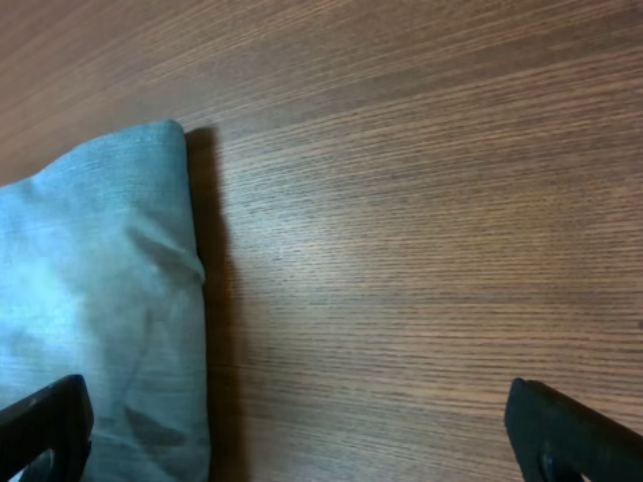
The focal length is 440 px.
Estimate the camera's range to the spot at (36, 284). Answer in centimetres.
29.3
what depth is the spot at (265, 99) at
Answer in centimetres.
24.9
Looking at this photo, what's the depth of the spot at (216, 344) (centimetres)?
27.2
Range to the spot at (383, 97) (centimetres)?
21.7
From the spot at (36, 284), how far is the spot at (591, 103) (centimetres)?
33.9
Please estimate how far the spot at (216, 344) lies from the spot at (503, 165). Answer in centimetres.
19.4
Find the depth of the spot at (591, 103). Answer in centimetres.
17.7
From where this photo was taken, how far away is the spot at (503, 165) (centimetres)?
19.3
